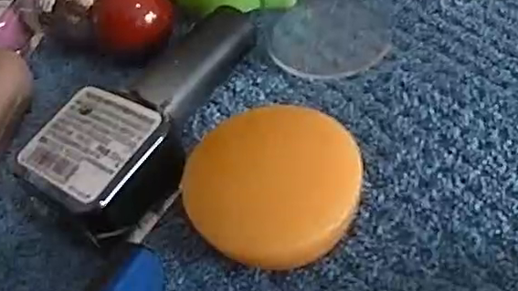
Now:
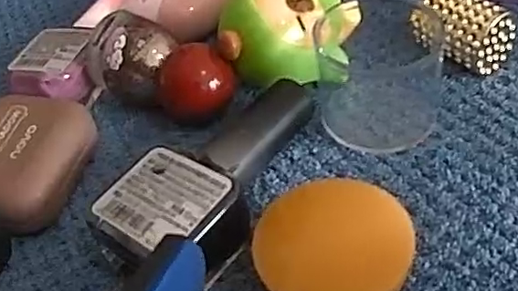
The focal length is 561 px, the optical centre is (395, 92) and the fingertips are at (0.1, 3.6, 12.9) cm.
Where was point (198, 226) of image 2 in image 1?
[124, 167]
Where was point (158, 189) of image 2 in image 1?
[84, 129]
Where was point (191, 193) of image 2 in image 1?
[118, 131]
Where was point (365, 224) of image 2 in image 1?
[311, 156]
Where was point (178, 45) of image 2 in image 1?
out of view
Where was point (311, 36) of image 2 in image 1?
out of view
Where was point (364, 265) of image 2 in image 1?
[310, 201]
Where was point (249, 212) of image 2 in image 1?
[185, 149]
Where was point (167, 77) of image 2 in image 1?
[101, 13]
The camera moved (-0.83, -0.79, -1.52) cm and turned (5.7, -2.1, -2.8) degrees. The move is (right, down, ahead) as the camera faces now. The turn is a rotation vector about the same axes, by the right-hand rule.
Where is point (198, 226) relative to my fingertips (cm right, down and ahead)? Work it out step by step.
In image 1: (124, 167)
Lens distortion: too large to triangulate
Estimated depth ~ 12.6 cm
Right of the camera ~ -4.7 cm
Down from the camera ~ 3.2 cm
From the fingertips = (right, down, depth) - fingertips = (-4.7, 3.2, 12.6) - (0.1, 3.6, 12.9) = (-4.8, -0.4, -0.3) cm
Would the fingertips close on that exact spot? maybe
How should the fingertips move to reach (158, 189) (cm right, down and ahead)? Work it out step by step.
In image 1: (84, 129)
Lens distortion: too large to triangulate
Estimated depth ~ 13.3 cm
Right of the camera ~ -6.1 cm
Down from the camera ~ 2.5 cm
From the fingertips = (right, down, depth) - fingertips = (-6.1, 2.5, 13.3) - (0.1, 3.6, 12.9) = (-6.2, -1.1, 0.4) cm
Would the fingertips close on that exact spot? no
